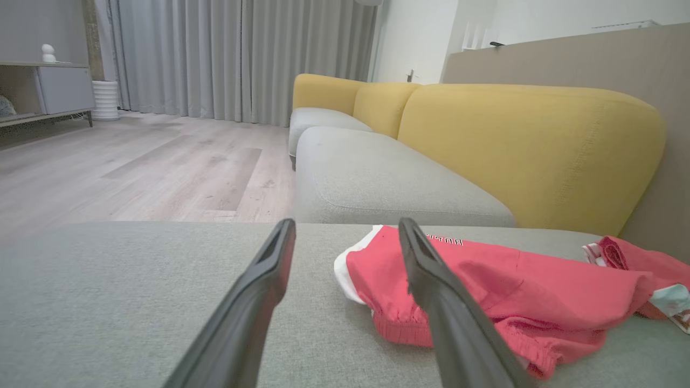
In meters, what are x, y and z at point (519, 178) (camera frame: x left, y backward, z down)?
(-0.502, -0.752, -0.080)

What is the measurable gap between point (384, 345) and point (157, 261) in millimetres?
250

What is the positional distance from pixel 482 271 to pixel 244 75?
11.667ft

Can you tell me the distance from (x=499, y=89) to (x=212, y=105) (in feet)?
10.581

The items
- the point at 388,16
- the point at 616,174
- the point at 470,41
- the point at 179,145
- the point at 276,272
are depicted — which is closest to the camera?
the point at 276,272

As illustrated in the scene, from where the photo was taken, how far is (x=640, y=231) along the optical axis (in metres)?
0.700

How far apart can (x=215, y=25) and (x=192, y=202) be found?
2697 millimetres

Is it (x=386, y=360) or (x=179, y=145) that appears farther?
(x=179, y=145)

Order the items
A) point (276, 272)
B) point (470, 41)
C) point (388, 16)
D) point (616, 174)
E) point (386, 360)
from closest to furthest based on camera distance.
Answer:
point (276, 272) < point (386, 360) < point (616, 174) < point (470, 41) < point (388, 16)

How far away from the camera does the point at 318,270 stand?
0.290 meters

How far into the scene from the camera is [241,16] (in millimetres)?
2864

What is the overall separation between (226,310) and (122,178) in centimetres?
167.9

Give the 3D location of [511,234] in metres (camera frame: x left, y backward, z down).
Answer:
(-0.300, -0.472, 0.050)

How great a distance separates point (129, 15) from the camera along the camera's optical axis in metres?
2.637

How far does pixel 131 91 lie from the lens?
2914mm

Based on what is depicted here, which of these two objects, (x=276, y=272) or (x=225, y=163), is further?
(x=225, y=163)

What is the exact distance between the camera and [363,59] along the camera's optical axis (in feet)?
10.829

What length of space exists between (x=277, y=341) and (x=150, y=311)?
11.3cm

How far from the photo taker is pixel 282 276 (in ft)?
0.267

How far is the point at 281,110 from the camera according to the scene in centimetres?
334.5

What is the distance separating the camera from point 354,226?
1.385 ft

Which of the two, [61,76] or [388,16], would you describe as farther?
[388,16]

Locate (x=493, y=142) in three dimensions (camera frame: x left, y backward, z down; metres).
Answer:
(-0.489, -0.864, -0.211)
